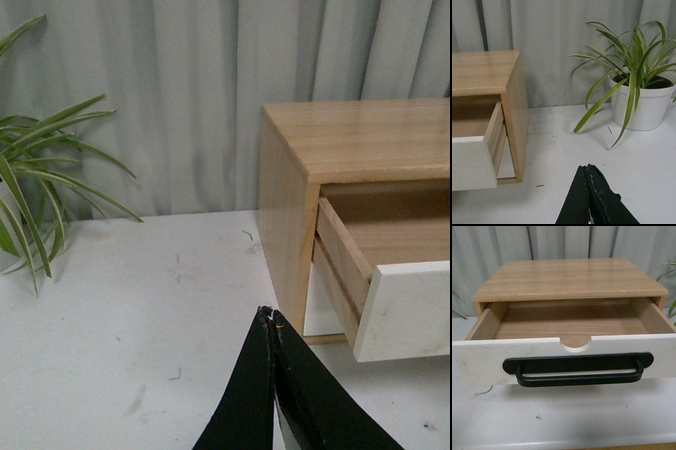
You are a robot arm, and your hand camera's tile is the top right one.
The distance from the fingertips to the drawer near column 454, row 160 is 195 millimetres.
